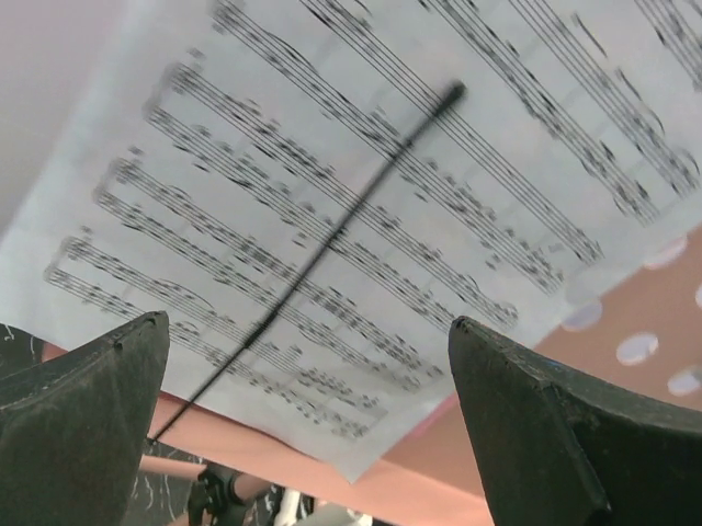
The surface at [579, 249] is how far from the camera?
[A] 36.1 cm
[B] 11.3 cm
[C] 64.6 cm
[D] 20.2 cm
[D]
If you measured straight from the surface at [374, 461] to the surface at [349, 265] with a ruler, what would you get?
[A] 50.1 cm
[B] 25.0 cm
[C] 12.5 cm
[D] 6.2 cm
[C]
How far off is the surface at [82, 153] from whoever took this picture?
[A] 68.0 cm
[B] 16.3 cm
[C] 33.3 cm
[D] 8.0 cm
[B]
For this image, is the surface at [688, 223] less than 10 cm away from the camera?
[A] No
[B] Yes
[A]
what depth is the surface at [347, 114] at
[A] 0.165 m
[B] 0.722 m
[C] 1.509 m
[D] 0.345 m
[A]
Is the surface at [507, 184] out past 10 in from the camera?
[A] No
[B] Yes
[A]
